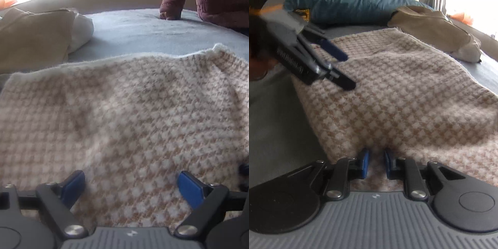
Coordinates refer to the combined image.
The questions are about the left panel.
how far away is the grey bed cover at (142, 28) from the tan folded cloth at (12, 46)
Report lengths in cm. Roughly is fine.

42 cm

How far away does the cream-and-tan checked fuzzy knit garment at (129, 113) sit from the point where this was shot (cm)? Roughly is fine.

21 cm

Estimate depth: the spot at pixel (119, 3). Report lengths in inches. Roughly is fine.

54 in

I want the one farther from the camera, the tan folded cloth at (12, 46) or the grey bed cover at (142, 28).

the grey bed cover

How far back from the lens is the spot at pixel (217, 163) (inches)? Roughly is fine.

7 in

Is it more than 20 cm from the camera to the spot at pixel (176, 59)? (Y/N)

Y

